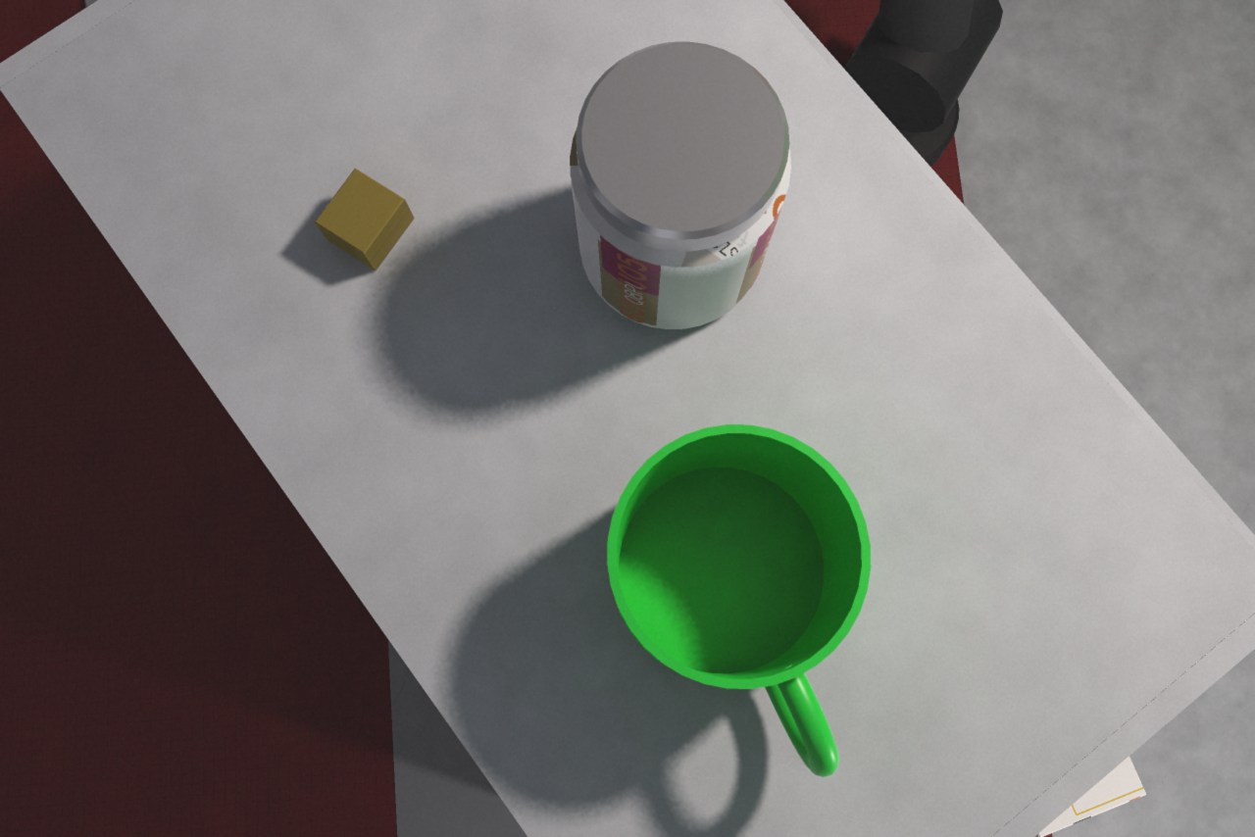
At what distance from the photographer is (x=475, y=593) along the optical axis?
0.431 meters

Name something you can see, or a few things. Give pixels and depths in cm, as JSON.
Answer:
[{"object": "block", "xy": [365, 219], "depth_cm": 44.0}]

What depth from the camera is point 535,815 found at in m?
0.414

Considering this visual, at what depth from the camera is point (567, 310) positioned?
45.4 centimetres

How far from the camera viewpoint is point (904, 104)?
862 mm

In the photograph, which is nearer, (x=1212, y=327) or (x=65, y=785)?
(x=65, y=785)

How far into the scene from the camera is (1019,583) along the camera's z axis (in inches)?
16.97

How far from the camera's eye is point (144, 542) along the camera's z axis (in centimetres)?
92.0

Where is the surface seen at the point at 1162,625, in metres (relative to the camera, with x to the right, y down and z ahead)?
(0.208, 0.081, 0.428)

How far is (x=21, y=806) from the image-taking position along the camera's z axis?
2.880ft

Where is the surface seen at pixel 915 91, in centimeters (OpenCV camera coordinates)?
(21.9, -24.9, 83.9)

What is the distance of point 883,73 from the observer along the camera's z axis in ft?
2.759

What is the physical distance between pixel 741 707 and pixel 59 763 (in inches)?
27.61

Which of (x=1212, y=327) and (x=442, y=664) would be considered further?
(x=1212, y=327)

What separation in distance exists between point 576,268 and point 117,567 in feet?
2.094

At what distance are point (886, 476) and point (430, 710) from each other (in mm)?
565

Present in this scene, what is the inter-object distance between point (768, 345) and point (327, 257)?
18.7cm

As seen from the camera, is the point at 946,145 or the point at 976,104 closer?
the point at 946,145
